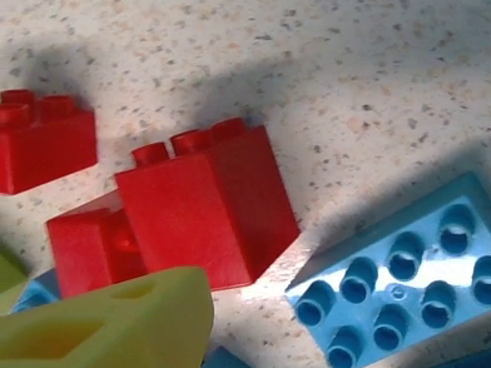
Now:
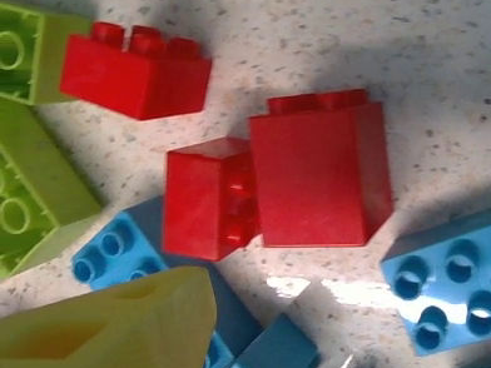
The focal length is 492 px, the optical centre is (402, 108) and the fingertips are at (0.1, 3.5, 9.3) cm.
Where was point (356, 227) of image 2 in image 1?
[240, 267]
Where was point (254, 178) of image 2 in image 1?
[134, 234]
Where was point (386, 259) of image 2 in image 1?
[290, 288]
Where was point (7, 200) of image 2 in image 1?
out of view
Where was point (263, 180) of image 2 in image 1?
[142, 235]
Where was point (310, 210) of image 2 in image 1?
[192, 258]
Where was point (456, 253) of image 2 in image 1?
[350, 273]
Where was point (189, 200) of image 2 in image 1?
[79, 266]
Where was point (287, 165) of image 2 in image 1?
[161, 217]
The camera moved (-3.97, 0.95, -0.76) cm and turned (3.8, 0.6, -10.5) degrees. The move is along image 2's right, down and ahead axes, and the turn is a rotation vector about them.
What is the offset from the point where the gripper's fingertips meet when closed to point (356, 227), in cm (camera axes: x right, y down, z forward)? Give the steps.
Match in image 1: (240, 267)
Lens distortion: small
Corrected for the turn = (240, 267) rotated by (-3.8, -0.6, 10.5) degrees = (201, 270)
Disparity in x = 201 - 356 = -155 px
Pixels from centre = 201 - 402 = -201 px
Depth = (focal length * move right - pixels from centre * move ahead) / disparity = (492 * (-3.97) - (-201) * (-0.76)) / (-155) = (-1953.24 - 152.76) / (-155) = -2106 / (-155) = 13.6 cm
Right of the camera = (x - centre x) * depth / focal length = (356 - 402) * 13.6 / 492 = -1.3 cm
Down from the camera = (y - centre y) * depth / focal length = (227 - 108) * 13.6 / 492 = 3.3 cm
Offset = (right, down, depth) - fingertips = (-1.3, 3.3, 13.6) - (0.1, 3.5, 9.3) = (-1.4, -0.2, 4.3) cm
Between the fingers? no
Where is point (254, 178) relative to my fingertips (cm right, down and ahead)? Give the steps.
Match in image 1: (134, 234)
Lens distortion: small
Corrected for the turn = (134, 234) rotated by (-3.8, -0.6, 10.5) degrees = (101, 217)
Disparity in x = 101 - 254 = -153 px
Pixels from centre = 101 - 402 = -301 px
Depth = (focal length * move right - pixels from centre * move ahead) / disparity = (492 * (-3.97) - (-301) * (-0.76)) / (-153) = (-1953.24 - 228.76) / (-153) = -2182 / (-153) = 14.3 cm
Right of the camera = (x - centre x) * depth / focal length = (254 - 402) * 14.3 / 492 = -4.3 cm
Down from the camera = (y - centre y) * depth / focal length = (178 - 108) * 14.3 / 492 = 2.0 cm
Offset = (right, down, depth) - fingertips = (-4.3, 2.0, 14.3) - (0.1, 3.5, 9.3) = (-4.4, -1.5, 5.0) cm
Between the fingers? no
